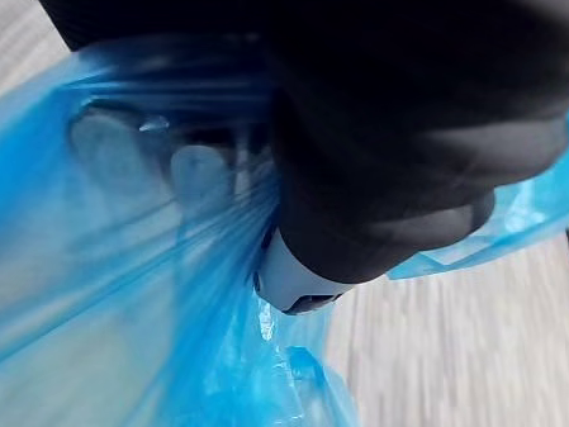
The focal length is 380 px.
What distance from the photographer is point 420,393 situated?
1048mm

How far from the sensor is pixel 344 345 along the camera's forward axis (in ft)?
2.990

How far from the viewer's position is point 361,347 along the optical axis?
954 mm

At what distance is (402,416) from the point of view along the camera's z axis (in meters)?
0.967

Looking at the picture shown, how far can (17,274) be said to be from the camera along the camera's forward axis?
8.07 inches

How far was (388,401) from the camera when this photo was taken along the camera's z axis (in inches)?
37.48
